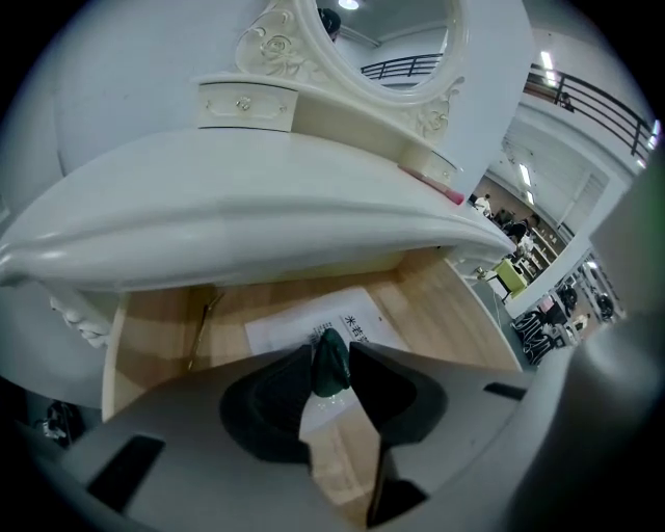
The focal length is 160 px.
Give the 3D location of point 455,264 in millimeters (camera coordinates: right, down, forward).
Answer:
(221, -5, 233)

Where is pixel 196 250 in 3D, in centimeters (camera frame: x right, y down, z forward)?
(-3.4, -0.4, 3.3)

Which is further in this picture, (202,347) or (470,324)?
(470,324)

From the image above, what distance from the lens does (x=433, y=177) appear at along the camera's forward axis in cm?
39.9

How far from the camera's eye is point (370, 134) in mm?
354

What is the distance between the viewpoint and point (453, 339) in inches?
6.25

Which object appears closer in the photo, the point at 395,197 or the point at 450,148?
the point at 395,197

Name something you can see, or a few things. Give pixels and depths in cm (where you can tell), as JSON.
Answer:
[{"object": "white paper", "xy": [301, 327], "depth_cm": 14.5}, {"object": "white bench", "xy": [259, 196], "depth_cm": 4.0}, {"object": "oval mirror", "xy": [390, 47]}, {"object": "red stick", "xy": [445, 191], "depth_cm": 17.7}, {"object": "open drawer", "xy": [462, 312], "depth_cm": 15.4}, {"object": "thin brown rod", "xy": [200, 331], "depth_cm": 11.5}]

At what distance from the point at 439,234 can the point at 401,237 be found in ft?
0.141

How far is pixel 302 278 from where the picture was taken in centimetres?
19.1

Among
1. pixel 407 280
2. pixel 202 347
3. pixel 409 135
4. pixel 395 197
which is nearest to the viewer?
pixel 395 197

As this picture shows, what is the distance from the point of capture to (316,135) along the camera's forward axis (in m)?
0.320

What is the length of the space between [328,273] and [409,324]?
12.9cm

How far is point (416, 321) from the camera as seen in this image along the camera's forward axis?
0.197 metres

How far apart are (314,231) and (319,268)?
14.3 cm

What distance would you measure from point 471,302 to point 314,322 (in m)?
0.183

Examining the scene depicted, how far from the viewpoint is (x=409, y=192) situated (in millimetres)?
100

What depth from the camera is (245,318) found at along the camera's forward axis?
13.9 cm
